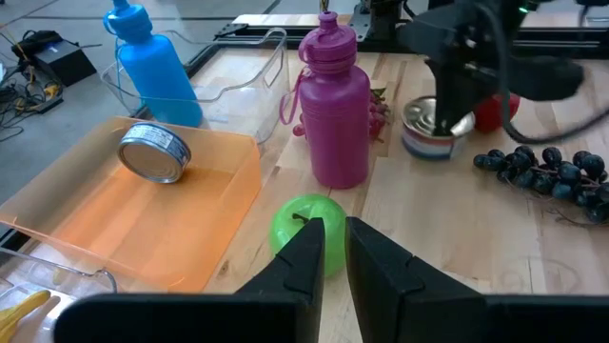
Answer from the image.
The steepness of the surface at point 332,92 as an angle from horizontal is 50 degrees.
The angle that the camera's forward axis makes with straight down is 43 degrees.
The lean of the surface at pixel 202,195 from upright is 89 degrees.
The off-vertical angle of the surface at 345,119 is 1 degree.
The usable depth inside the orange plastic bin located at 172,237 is 2.4 inches.
